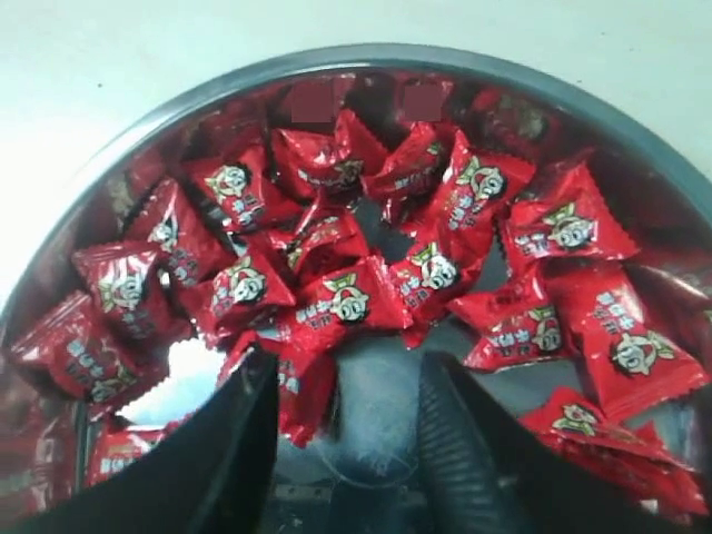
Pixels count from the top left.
What distance is pixel [435, 144] from the camera at?
7.0 inches.
distance camera pixel [626, 175]
6.2 inches.
dist pixel [352, 166] to pixel [517, 79]?
2.3 inches.
How far is pixel [251, 29] from where the picture was taken?
9.0 inches.
distance pixel [384, 71] and pixel [626, 175]
3.1 inches.
I need the actual distance from pixel [246, 272] to pixel [251, 29], not the on-screen one.
4.3 inches.
